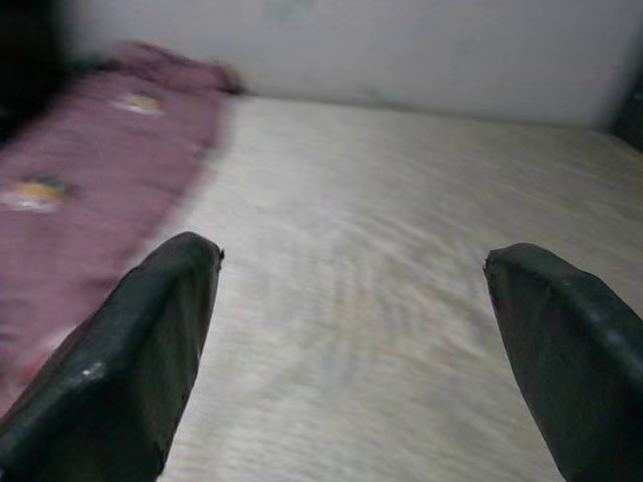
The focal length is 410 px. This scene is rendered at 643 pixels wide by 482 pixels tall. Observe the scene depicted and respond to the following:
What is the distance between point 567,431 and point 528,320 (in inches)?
0.82

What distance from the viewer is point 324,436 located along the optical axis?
45.5 centimetres

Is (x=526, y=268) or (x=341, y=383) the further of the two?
(x=341, y=383)

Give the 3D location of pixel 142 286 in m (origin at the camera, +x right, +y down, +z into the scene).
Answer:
(-0.031, 0.009, 0.069)

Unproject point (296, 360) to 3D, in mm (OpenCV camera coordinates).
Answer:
(-33, 165, 535)

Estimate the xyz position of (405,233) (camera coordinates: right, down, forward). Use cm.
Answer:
(16.2, -0.4, 79.5)

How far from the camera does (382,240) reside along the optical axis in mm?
770

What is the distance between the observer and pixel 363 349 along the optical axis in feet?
1.832

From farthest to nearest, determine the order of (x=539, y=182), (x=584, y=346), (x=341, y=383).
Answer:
(x=539, y=182) > (x=341, y=383) > (x=584, y=346)

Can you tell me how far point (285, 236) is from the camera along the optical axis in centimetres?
75.5

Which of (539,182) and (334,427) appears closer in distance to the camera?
(334,427)

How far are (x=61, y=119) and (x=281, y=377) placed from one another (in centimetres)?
89.4

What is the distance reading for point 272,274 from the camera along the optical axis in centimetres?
66.8

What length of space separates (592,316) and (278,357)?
1.647 ft

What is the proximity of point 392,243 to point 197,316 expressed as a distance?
0.699m

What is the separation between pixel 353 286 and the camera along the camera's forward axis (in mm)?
660

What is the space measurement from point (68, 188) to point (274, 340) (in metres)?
0.535

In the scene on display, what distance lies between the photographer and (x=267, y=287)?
0.641 m

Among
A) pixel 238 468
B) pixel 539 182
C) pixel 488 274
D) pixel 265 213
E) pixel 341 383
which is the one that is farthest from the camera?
pixel 539 182

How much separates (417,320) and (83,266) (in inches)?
19.69

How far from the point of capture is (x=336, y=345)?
56.1 cm

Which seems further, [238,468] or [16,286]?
[16,286]

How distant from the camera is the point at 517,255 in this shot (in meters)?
0.091
